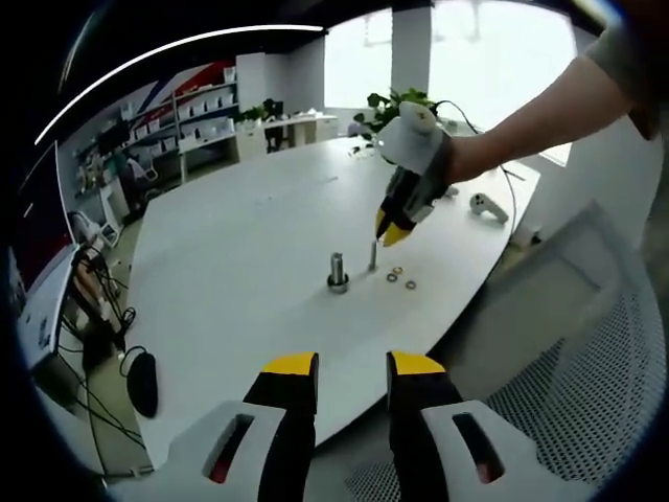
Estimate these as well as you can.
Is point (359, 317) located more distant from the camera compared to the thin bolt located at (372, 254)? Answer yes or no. No
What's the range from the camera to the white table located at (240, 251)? It's roughly 0.450 m from the lens.
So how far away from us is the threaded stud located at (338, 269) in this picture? It's 0.344 m away.
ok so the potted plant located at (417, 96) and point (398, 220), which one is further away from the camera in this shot It's the potted plant located at (417, 96).
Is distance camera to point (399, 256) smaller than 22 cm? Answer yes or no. No
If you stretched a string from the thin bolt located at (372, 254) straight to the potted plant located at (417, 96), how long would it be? It's about 0.887 m.
